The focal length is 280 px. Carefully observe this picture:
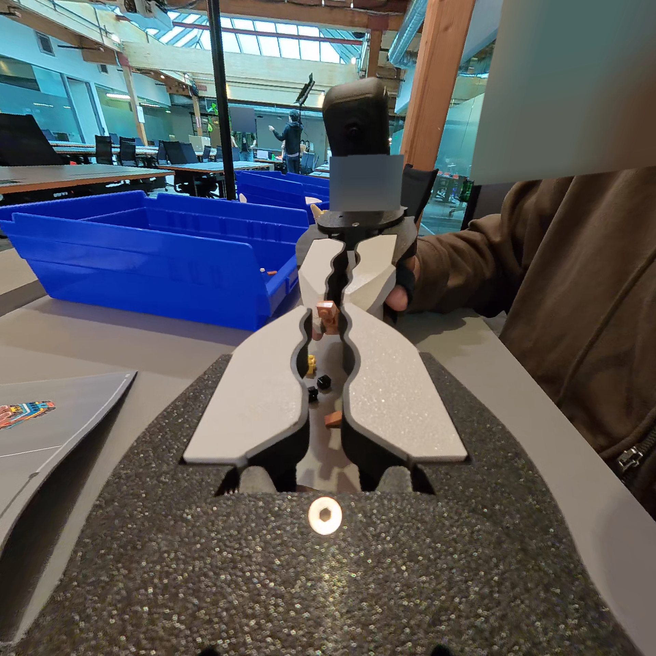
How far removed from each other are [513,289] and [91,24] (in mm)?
8269

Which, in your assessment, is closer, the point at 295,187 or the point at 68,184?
the point at 295,187

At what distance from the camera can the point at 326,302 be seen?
5.76 inches

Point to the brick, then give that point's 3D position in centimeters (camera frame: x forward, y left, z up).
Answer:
(327, 315), at (14.4, 0.0, 0.7)

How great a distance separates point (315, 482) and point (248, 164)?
18.481 ft

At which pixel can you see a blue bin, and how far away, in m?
(142,255), 0.275 m

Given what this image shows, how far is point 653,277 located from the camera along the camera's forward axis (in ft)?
0.630

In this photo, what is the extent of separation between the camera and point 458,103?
13.399 feet

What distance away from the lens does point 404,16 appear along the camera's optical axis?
13.916 feet

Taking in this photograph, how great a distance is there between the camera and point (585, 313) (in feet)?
0.778

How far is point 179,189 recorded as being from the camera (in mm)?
4130

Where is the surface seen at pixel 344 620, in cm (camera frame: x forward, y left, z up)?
(3.9, -0.2, -4.1)

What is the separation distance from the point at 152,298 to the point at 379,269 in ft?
0.873

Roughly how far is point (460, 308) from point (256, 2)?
6666 mm

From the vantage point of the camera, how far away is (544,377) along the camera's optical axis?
276mm

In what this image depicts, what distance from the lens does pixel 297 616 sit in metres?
0.039

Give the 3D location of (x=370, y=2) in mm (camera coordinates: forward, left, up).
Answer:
(4169, -644, 4925)

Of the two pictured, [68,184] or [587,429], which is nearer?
[587,429]

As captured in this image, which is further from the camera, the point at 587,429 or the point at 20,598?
the point at 587,429
